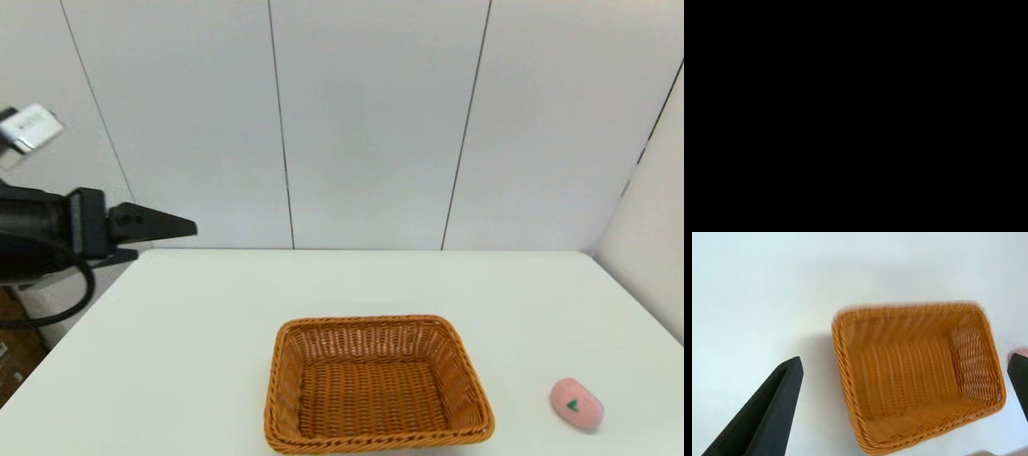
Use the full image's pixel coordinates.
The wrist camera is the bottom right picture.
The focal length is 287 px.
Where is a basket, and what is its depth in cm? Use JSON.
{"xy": [973, 347], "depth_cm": 51.9}
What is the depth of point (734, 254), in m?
0.412
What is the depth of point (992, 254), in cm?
70.6
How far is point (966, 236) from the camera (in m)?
0.670
